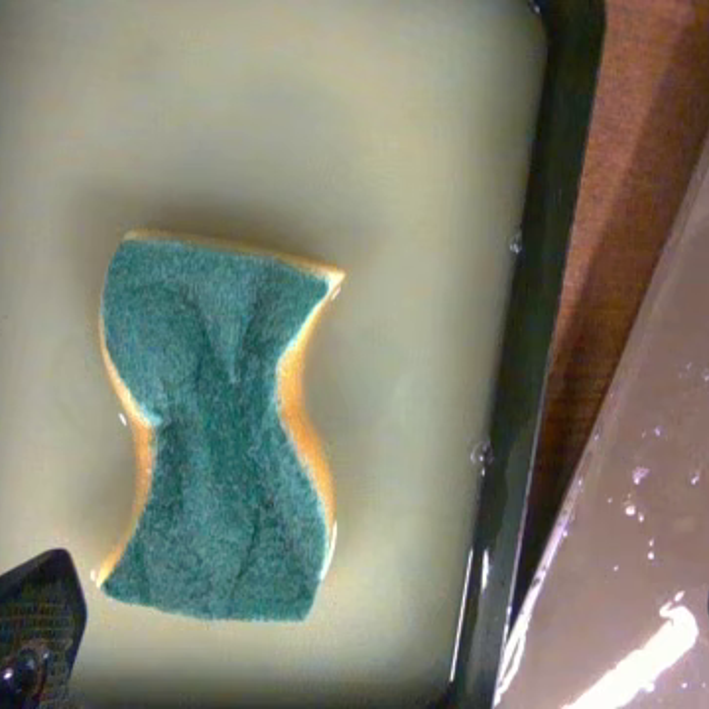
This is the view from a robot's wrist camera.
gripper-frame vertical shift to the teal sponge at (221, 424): 0.032 metres down
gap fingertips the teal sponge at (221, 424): 0.113 metres
